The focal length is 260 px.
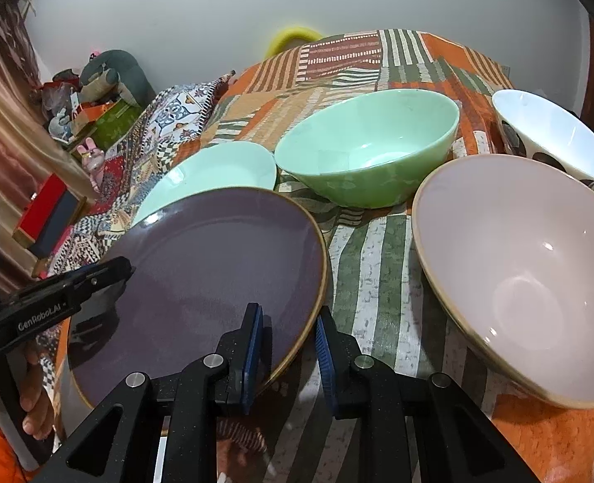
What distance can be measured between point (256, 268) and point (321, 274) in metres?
0.043

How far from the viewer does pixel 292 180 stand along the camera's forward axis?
235 millimetres

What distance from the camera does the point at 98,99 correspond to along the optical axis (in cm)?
101.1

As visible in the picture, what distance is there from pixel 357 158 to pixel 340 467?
225 millimetres

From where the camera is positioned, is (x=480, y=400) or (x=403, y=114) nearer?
(x=480, y=400)

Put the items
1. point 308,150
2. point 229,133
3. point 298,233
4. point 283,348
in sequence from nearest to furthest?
point 283,348
point 298,233
point 308,150
point 229,133

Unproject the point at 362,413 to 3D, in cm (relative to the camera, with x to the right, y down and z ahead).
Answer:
(2.0, 5.1, 6.2)

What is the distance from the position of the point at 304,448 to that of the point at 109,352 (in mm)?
135

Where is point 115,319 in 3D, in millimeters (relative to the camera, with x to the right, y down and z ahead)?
(-131, 56, 146)

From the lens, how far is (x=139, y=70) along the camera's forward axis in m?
1.035

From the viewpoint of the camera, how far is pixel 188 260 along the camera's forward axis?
0.565ft

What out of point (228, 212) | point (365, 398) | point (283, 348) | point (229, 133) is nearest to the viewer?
point (365, 398)

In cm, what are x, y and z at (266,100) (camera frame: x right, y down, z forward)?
(-6.0, -29.0, 46.9)

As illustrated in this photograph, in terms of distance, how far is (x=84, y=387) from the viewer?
99mm

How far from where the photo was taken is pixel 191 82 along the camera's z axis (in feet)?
3.972

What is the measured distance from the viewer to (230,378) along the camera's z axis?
2.72 inches

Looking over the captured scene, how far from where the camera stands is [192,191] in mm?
286

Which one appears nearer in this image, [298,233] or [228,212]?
[298,233]

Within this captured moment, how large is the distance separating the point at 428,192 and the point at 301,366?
0.111 m

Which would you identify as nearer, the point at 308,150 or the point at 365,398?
the point at 365,398

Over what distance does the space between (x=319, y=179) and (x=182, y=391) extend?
12.5 centimetres

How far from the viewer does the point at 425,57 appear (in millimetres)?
359

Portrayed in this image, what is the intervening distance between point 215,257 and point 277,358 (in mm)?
87
